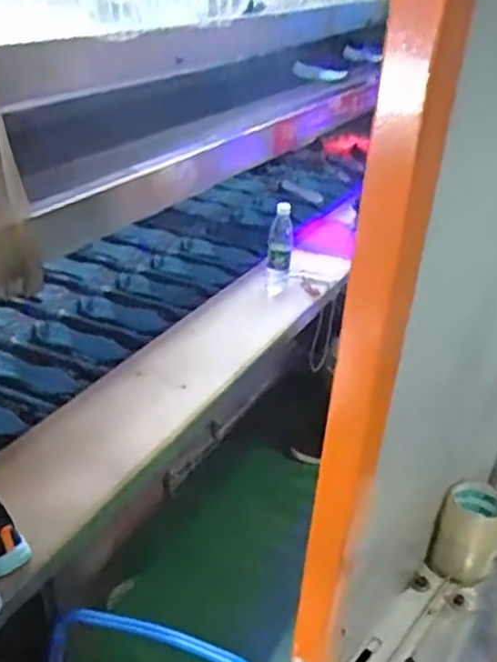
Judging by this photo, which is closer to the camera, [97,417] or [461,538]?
[461,538]

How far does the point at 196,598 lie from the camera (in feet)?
6.314

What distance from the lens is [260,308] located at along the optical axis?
1.863m

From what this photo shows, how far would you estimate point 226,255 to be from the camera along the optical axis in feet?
7.493

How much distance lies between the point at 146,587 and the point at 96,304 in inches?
31.86

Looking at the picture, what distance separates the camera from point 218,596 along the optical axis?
1923 mm

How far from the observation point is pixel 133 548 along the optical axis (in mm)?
1991

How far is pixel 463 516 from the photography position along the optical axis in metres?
0.954

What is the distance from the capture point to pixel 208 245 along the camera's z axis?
7.611 ft

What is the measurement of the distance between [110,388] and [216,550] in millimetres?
798

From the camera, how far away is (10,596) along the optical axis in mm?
979

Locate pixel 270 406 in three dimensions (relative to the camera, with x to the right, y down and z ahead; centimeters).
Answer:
(6.8, 24.6, 214.8)

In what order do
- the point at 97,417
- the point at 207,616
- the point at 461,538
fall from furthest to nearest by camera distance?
1. the point at 207,616
2. the point at 97,417
3. the point at 461,538

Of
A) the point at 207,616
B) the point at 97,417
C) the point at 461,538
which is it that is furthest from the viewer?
the point at 207,616

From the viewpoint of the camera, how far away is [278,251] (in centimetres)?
181.6

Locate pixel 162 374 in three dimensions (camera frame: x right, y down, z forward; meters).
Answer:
(-0.196, 0.109, 1.601)

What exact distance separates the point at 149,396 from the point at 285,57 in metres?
1.473

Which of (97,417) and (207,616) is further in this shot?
(207,616)

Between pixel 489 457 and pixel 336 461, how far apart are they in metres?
0.497

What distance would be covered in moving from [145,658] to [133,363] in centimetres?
68.0

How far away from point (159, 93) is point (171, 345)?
0.871 meters

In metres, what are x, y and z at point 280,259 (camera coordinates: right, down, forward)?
(0.082, -0.166, 1.852)
